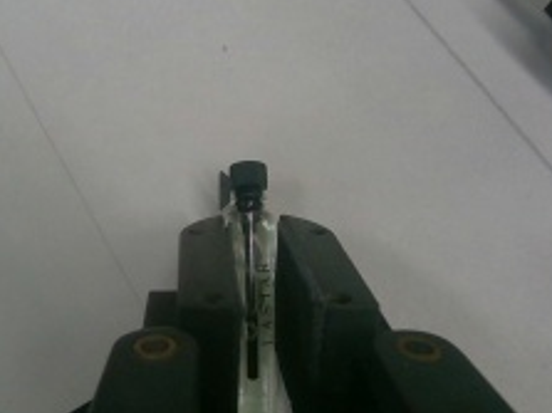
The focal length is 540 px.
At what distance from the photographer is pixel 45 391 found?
0.361ft

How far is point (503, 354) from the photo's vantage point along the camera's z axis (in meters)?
0.115

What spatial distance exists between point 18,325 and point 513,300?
0.108 metres

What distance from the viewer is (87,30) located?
136 mm

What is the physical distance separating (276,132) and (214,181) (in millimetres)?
19

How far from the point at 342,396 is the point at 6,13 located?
0.129 meters

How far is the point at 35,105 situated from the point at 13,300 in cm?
4.9

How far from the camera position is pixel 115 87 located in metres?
0.132

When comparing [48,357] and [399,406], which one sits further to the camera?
[48,357]

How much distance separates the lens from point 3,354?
11.2 centimetres

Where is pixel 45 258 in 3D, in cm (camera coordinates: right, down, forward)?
(-5.4, 1.2, 11.9)

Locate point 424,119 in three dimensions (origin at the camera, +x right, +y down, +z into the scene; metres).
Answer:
(0.033, -0.020, 0.130)

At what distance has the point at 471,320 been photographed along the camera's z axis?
117 millimetres

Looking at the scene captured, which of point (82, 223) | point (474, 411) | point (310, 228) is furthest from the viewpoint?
point (82, 223)

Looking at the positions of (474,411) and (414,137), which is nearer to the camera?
(474,411)

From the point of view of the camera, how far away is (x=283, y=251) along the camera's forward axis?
0.093 meters

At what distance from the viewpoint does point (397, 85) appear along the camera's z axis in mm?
133

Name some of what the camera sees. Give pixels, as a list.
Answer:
- small clear glass vial [251,312]
